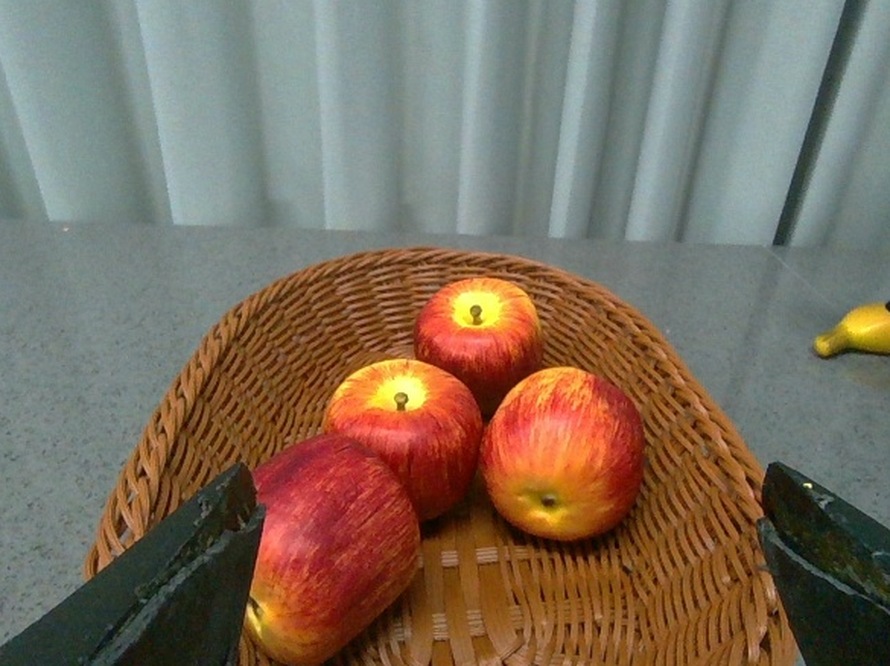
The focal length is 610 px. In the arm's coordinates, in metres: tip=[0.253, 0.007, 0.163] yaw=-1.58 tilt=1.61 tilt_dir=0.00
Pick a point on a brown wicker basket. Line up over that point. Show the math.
Brown wicker basket: pixel (662, 608)
Spot straight below the gripper: below the image
Gap right in the image ≈ 0.076 m
Gap up in the image ≈ 0.074 m
Image right, in the arm's axes = (cos(yaw), sin(yaw)) = (cos(-1.58), sin(-1.58)) = (-0.009, -1.000)
Image up, in the arm's axes = (-sin(yaw), cos(yaw)) = (1.000, -0.009)
Move = gap right · image right + gap up · image up = 0.076 · (-0.009, -1.000) + 0.074 · (1.000, -0.009) = (0.073, -0.077) m
Target = tip + move = (0.253, 0.007) + (0.073, -0.077) = (0.326, -0.070) m
Length of the move = √(0.073² + (-0.077)²) = 0.106 m
Already lined up (within 0.02 m)? 0.106 ≥ 0.02, so no
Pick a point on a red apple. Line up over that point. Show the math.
Red apple: pixel (405, 408)
Spot straight below the gripper: below the image
Gap right in the image ≈ -0.022 m
Gap up in the image ≈ 0.131 m
Image right, in the arm's axes = (cos(yaw), sin(yaw)) = (cos(-1.58), sin(-1.58)) = (-0.009, -1.000)
Image up, in the arm's axes = (-sin(yaw), cos(yaw)) = (1.000, -0.009)
Move = gap right · image right + gap up · image up = -0.022 · (-0.009, -1.000) + 0.131 · (1.000, -0.009) = (0.131, 0.021) m
Target = tip + move = (0.253, 0.007) + (0.131, 0.021) = (0.384, 0.028) m
Length of the move = √(0.131² + 0.021²) = 0.133 m
Already lined up (within 0.02 m)? 0.133 ≥ 0.02, so no
